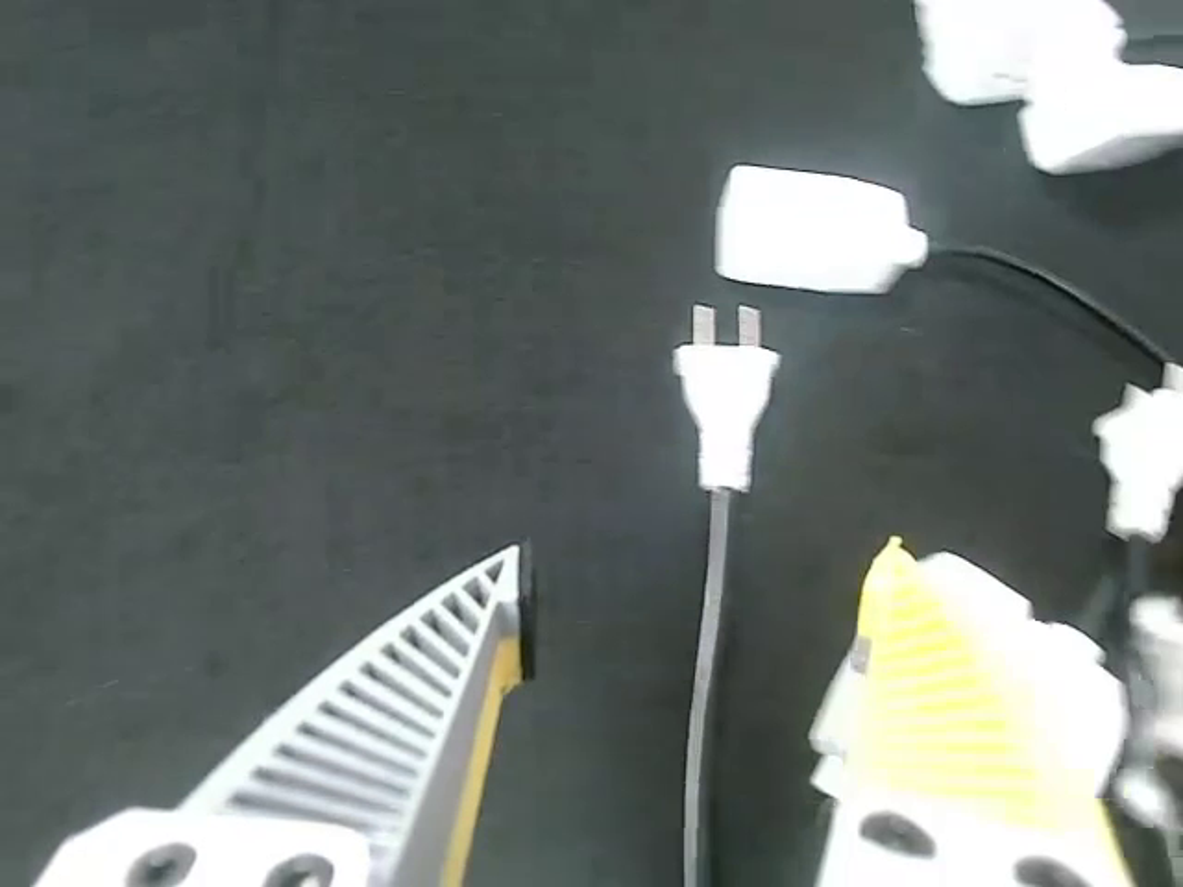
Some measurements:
> If this picture were rotated 90 degrees clockwise, which of the white socket block @ column 814, row 226 or the loose white two-prong plug would be further left?
the loose white two-prong plug
> In which direction, right or left, would the white socket block @ column 814, row 226 travel across the frame if it were taken away from the middle?
right
